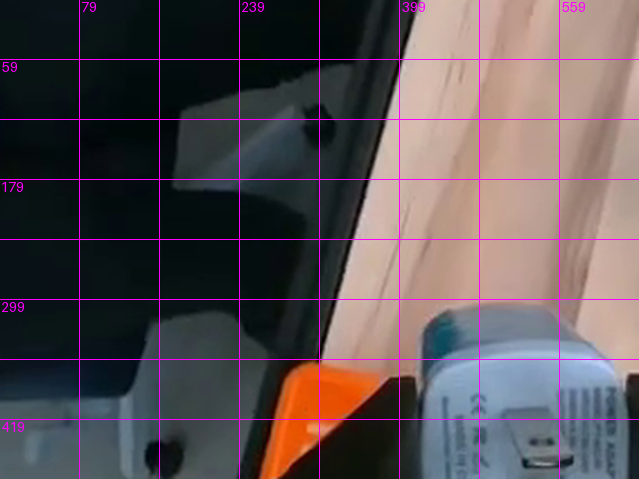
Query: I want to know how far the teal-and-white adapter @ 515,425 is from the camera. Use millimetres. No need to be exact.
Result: 101
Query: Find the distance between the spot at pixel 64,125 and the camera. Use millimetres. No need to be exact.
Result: 762
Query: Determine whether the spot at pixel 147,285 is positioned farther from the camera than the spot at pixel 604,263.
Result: Yes
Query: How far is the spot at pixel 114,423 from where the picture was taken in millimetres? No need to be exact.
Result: 1320
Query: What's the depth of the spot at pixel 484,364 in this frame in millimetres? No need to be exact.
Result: 103
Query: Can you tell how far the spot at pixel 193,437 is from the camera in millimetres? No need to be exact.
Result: 1249
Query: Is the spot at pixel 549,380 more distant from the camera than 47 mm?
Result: Yes
